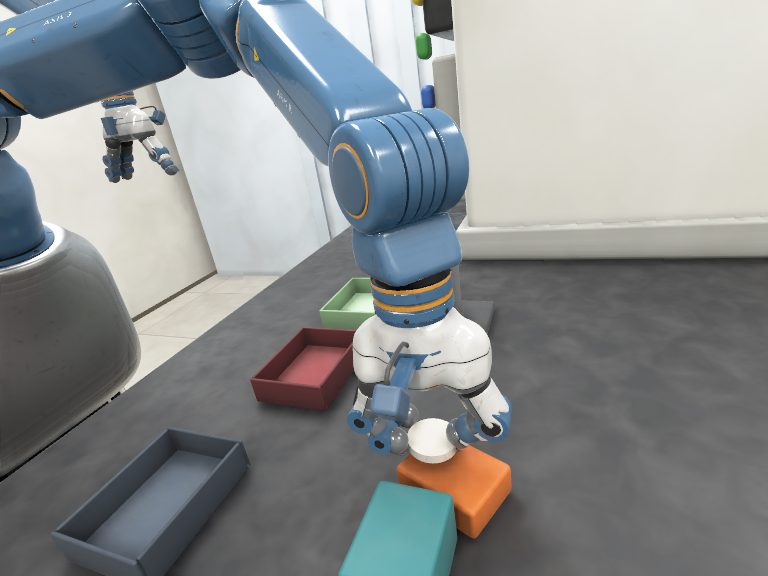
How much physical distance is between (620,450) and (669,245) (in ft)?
1.564

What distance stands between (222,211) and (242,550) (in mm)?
3147

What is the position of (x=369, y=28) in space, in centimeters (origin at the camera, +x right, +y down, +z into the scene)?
(-7.8, -139.5, 229.5)

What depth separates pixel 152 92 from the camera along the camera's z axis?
120.03 inches

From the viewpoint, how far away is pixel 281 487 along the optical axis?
0.408 metres

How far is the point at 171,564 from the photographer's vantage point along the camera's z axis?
1.146 feet

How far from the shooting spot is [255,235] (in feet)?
10.451

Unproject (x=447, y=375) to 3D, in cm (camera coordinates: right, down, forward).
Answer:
(4.5, 6.3, 30.5)

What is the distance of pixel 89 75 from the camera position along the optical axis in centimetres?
43.4

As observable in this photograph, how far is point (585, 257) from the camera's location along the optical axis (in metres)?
0.776

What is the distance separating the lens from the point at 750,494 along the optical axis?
0.334m

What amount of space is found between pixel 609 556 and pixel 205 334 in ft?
2.122

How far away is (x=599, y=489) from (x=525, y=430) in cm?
8.5

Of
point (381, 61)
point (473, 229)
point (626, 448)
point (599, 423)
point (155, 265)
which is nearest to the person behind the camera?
point (626, 448)

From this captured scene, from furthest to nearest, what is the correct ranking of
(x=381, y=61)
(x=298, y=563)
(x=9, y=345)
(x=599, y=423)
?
(x=381, y=61), (x=9, y=345), (x=599, y=423), (x=298, y=563)

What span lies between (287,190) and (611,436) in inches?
109.63

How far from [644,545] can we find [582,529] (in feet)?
0.134

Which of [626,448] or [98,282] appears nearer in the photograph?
[626,448]

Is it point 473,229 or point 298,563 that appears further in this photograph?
point 473,229

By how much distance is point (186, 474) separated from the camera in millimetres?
435

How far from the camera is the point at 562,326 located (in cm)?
59.3

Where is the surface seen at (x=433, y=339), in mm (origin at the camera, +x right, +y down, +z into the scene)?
(34, 36, 296)

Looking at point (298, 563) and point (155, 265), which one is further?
point (155, 265)
